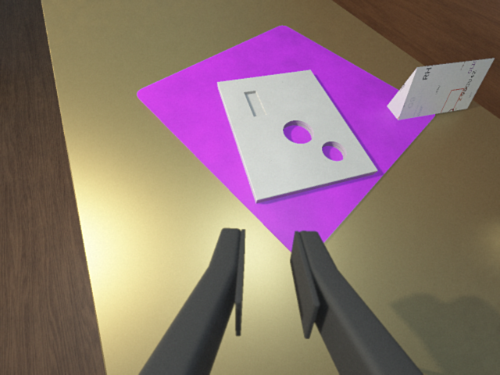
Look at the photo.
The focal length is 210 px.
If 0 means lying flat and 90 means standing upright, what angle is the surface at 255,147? 0 deg
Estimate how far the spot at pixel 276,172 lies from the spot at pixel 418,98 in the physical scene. 24 cm
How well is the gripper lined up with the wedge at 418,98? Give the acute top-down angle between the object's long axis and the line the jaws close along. 16 deg
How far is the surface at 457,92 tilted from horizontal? 64 deg
